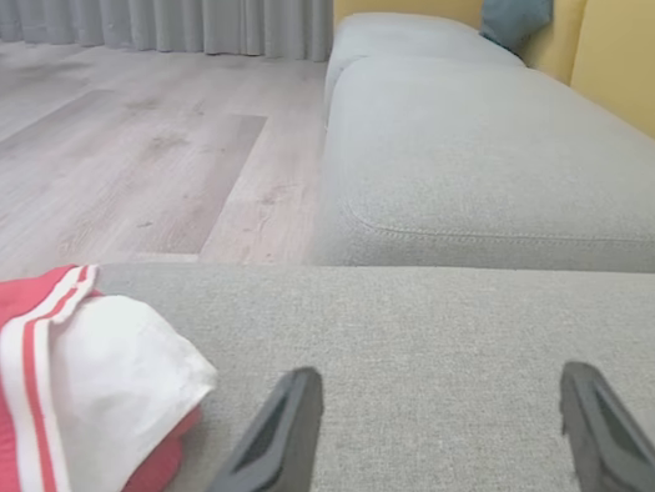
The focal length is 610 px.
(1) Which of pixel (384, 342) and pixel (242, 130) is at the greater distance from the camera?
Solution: Pixel (242, 130)
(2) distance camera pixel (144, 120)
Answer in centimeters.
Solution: Approximately 235.1 cm
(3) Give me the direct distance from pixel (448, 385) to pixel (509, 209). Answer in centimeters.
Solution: Approximately 38.4 cm
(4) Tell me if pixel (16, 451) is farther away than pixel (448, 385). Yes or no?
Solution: No
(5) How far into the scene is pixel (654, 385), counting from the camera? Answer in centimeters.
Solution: Approximately 30.8 cm
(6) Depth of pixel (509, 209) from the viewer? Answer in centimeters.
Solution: Approximately 65.7 cm
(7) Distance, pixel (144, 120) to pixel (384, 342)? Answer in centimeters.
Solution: Approximately 215.4 cm
